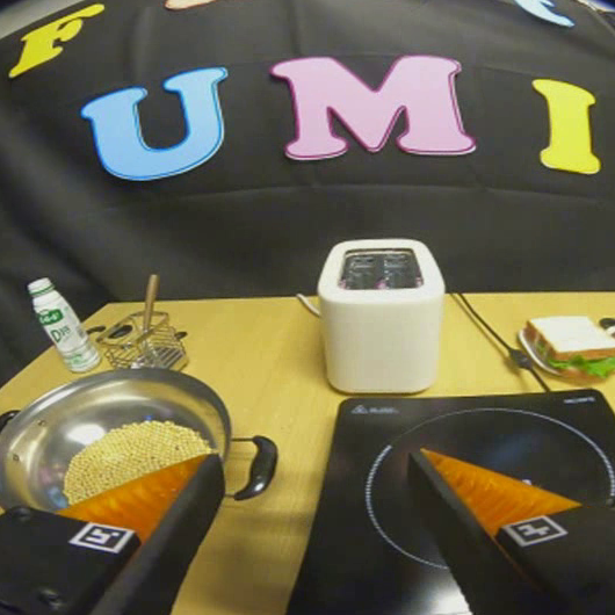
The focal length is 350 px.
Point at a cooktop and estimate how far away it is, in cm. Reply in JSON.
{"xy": [395, 515], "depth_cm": 21.3}
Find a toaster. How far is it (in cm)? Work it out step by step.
Pixel: (381, 313)
Edge pixels: (319, 316), (442, 316)
Span in the image = 442 - 319 = 123 px
True span: about 12.0 cm
Depth = focal length * true span / span in the image = 350 * 12.0 / 123 = 34.1 cm
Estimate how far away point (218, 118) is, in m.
0.552
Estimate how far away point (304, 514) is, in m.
0.262
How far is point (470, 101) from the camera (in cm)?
43.9
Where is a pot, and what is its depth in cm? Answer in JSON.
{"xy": [106, 442], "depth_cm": 32.5}
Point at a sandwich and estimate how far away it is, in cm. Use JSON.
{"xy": [573, 346], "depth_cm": 33.2}
